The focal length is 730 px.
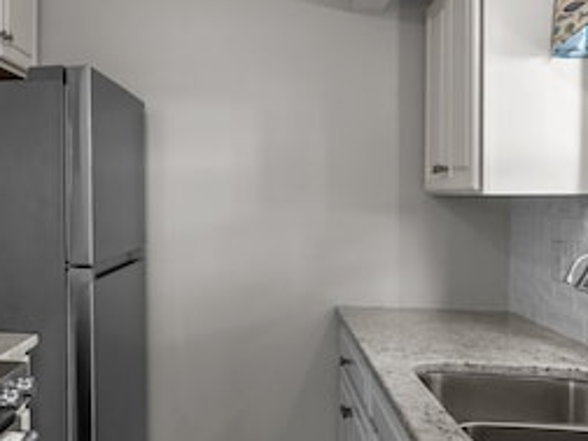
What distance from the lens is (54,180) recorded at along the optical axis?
6.90ft

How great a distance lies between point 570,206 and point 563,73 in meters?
0.45

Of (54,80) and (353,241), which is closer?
(54,80)

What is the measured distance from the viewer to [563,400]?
2126 mm

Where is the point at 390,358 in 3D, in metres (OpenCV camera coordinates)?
(0.25, 0.38, 2.18)

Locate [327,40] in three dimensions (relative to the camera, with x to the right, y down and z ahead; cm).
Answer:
(12, -75, 316)

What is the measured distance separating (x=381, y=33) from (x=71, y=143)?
156 cm

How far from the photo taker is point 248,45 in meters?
3.13

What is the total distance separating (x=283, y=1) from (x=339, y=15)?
0.78 feet

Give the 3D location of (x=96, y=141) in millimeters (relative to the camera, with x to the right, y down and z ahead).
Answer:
(-616, -248, 2223)

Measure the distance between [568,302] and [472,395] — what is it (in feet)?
2.13

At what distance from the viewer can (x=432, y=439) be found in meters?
1.46

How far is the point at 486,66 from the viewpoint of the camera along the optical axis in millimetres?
2476

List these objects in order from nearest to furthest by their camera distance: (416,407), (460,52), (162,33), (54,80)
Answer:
(416,407) < (54,80) < (460,52) < (162,33)

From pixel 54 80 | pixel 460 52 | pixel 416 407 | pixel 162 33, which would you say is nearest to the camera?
pixel 416 407

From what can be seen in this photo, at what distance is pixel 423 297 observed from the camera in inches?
126

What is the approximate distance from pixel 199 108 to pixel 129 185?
57 centimetres

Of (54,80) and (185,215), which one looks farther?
(185,215)

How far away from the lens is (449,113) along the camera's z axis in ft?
9.04

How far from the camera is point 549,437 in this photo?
1.74 m

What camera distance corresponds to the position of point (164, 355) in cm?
314

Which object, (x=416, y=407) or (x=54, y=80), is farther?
(x=54, y=80)

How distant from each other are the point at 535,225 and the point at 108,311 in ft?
5.20
